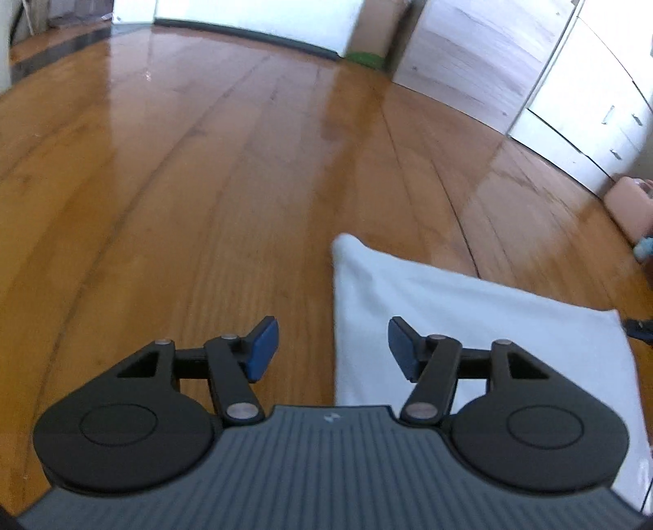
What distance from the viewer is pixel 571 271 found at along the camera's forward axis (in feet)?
1.143

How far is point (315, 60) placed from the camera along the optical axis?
0.641 m

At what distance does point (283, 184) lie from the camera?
0.838 ft

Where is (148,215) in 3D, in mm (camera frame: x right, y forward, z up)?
(-131, 187, 29)

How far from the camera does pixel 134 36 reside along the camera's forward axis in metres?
0.531

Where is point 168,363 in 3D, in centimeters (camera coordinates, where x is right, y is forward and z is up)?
(-5.2, 8.2, -3.4)

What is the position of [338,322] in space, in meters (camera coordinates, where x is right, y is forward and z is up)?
(0.004, 0.178, -0.039)

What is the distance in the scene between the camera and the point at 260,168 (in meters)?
0.260

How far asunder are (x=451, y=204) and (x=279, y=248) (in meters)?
0.221

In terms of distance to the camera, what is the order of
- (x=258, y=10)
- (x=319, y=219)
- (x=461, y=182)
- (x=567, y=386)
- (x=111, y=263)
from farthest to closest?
(x=258, y=10) > (x=461, y=182) > (x=319, y=219) > (x=111, y=263) > (x=567, y=386)

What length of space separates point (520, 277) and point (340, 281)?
0.214 meters

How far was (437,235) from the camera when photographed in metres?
0.277

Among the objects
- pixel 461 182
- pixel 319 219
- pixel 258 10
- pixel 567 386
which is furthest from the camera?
pixel 258 10

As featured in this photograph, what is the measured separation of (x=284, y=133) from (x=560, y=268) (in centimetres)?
40.5

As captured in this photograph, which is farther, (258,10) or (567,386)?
(258,10)

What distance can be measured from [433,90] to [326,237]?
0.846 metres

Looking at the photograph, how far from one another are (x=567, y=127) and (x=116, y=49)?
146.8 cm

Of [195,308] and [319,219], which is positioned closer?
[195,308]

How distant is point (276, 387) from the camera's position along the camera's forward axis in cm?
14.4

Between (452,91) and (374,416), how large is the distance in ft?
3.329

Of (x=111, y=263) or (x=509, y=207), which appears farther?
(x=509, y=207)

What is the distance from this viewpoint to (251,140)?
289 millimetres

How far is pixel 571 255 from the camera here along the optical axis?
0.385 meters
